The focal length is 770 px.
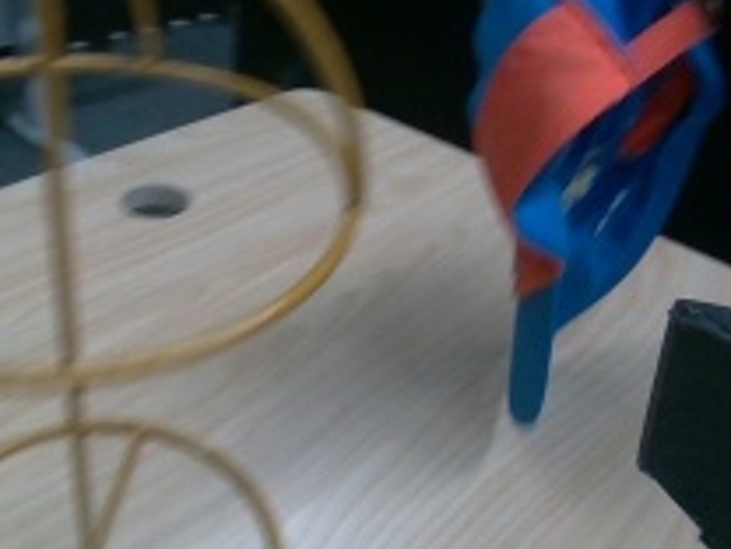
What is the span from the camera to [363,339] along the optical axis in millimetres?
445

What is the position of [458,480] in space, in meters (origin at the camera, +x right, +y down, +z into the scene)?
(0.043, 0.098, 0.370)

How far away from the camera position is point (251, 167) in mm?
601

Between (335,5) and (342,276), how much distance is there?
46.29 inches

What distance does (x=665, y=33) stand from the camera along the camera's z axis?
31.1cm

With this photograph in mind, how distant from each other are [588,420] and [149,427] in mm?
227

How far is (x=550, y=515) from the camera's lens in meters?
0.36

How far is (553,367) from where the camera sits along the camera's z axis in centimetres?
45.0

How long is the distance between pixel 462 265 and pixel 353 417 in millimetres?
167

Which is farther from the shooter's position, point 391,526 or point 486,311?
point 486,311

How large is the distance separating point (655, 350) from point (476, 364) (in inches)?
4.37

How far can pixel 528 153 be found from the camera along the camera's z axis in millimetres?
267

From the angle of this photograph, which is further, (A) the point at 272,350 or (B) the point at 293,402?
(A) the point at 272,350

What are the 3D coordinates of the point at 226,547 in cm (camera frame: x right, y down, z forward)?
(-5.9, 11.6, 31.6)

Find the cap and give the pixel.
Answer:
[592,149]

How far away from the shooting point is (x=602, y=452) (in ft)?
1.31

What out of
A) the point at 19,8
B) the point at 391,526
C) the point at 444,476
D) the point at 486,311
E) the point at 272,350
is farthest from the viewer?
the point at 19,8

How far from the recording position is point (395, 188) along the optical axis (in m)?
0.60
